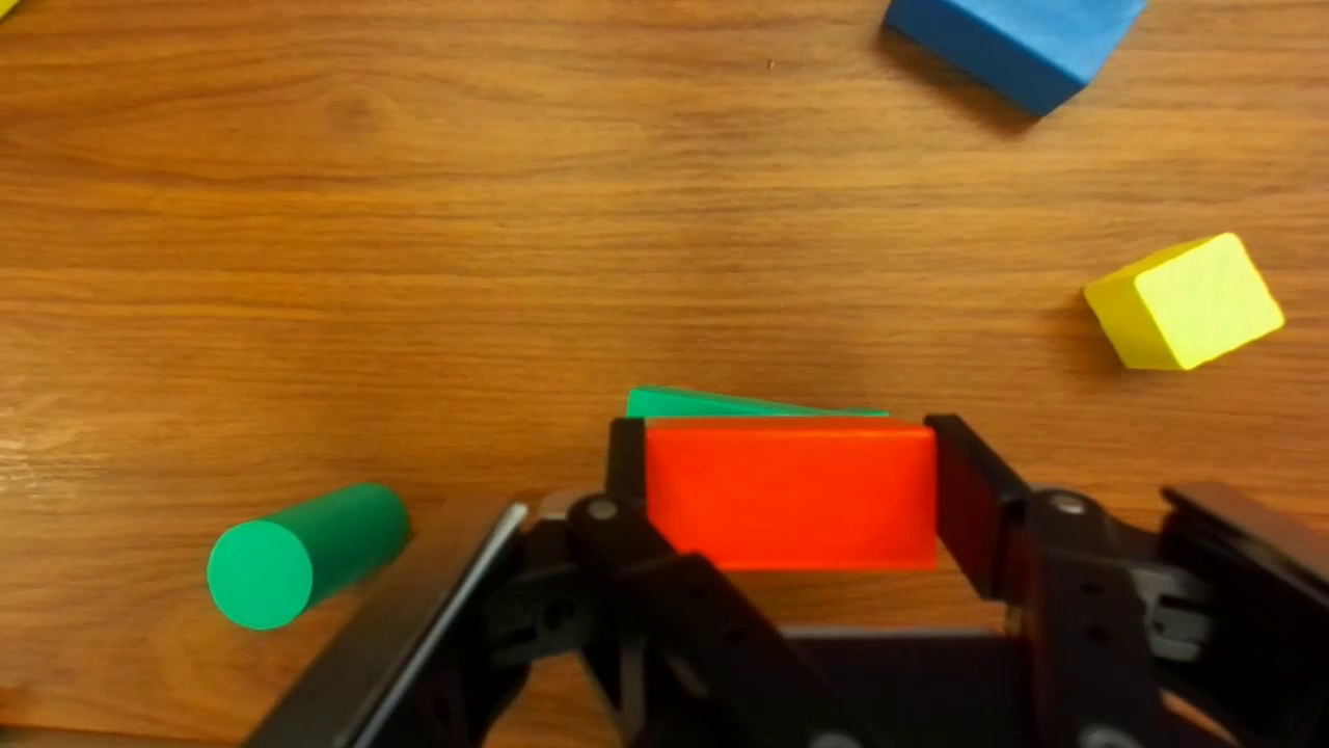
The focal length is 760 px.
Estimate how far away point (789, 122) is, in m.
0.25
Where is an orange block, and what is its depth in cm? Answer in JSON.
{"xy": [777, 491], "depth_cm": 15.7}
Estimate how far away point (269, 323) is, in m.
0.27
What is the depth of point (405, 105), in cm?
26.2
